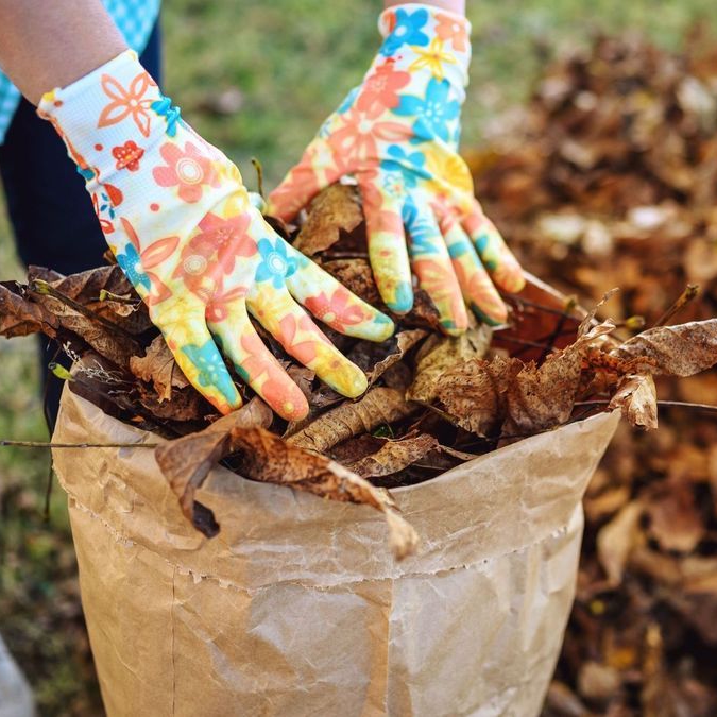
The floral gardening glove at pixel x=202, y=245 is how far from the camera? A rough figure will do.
Approximately 74 cm
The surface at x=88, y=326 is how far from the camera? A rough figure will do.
Approximately 74 cm
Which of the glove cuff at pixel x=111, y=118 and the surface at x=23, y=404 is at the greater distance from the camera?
The surface at x=23, y=404
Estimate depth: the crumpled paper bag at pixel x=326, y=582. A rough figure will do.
Approximately 71 cm
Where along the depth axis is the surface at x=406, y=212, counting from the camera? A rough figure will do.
Approximately 84 cm
